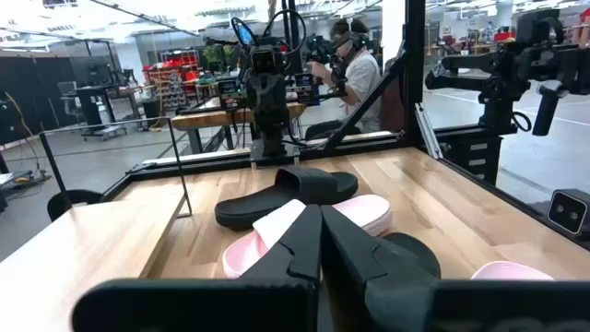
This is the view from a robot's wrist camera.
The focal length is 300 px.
Q1. So how far away from us is the black slide @ (308, 184) in this picture? Tell me briefly.
A1. Roughly 500 millimeters from the viewpoint.

